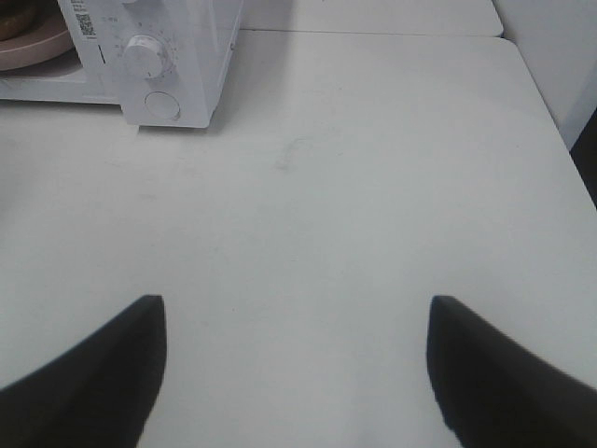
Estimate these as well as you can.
The along-axis distance from the fingertips to the round button near (162, 105) works out to 41 centimeters.
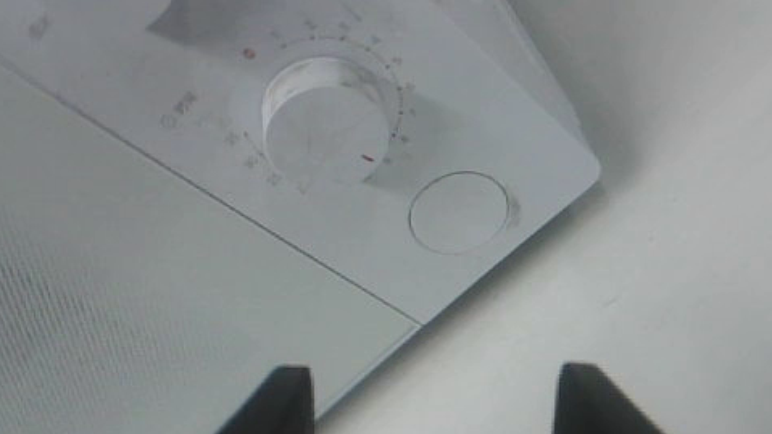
The along-axis distance from the fingertips to the round button near (458, 212) works out to 16 centimeters.
